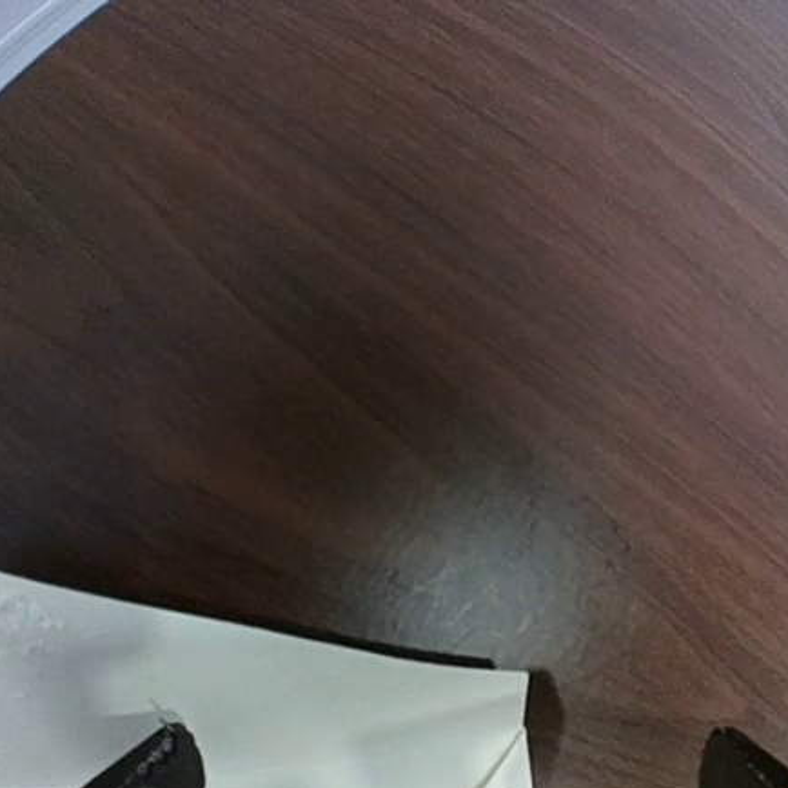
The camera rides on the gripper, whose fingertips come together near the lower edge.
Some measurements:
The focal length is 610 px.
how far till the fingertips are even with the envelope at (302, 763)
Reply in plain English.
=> 0.9 cm in the pointing direction.
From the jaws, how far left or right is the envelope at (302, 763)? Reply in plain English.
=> Maybe 2.9 cm left.
